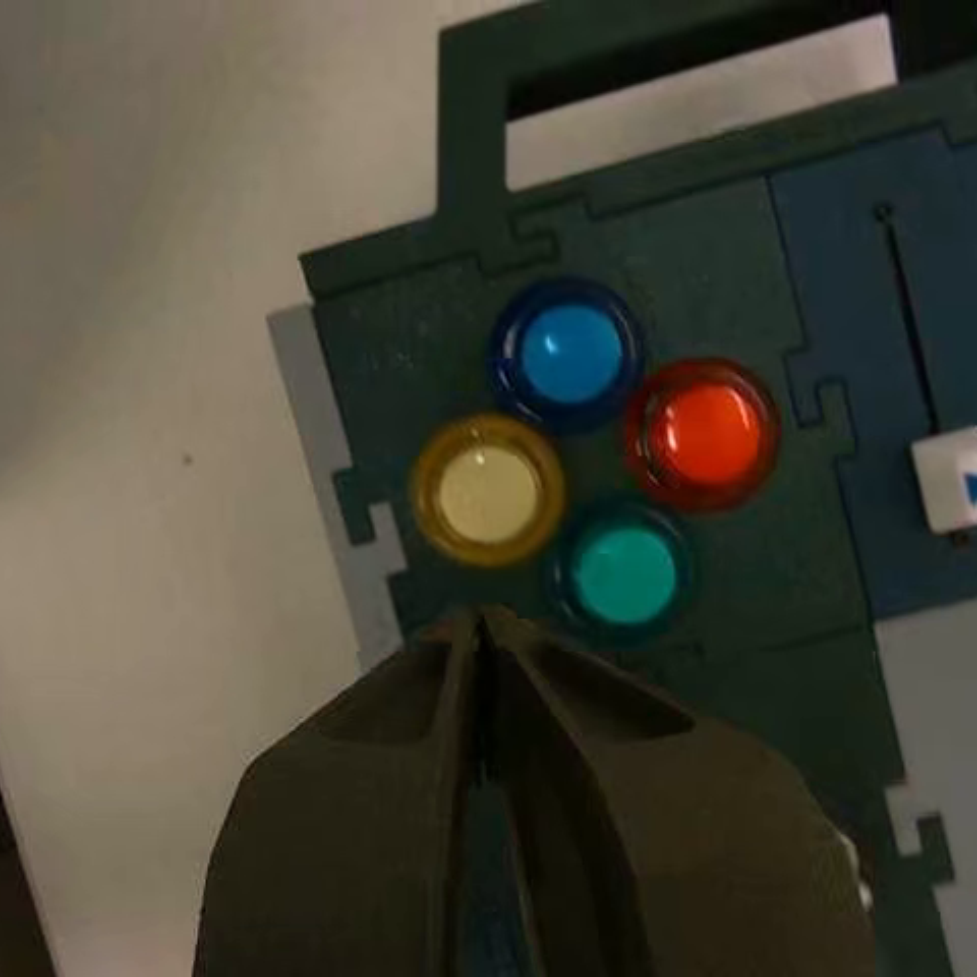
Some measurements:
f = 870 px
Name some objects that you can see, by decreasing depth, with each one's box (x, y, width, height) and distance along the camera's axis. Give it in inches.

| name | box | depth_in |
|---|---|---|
| yellow push button | [411, 415, 153, 151] | 7.1 |
| green push button | [572, 523, 108, 104] | 7.1 |
| red push button | [625, 360, 155, 149] | 7.0 |
| blue push button | [519, 303, 106, 102] | 6.9 |

